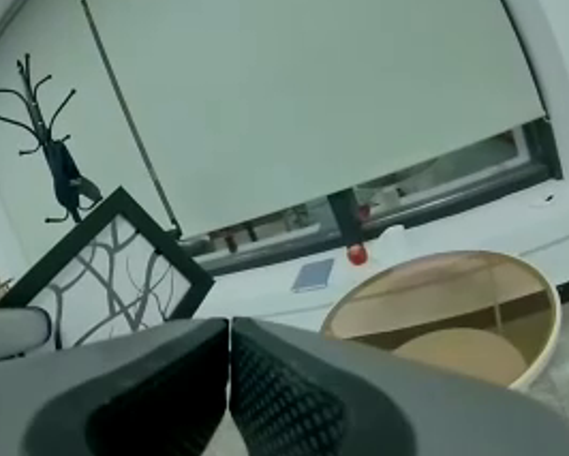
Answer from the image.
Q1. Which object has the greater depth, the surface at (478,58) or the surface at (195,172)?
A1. surface at (195,172)

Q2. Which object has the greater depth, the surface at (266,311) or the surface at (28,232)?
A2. surface at (28,232)

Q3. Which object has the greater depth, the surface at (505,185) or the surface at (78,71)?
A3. surface at (78,71)

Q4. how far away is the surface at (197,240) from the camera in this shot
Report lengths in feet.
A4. 6.0

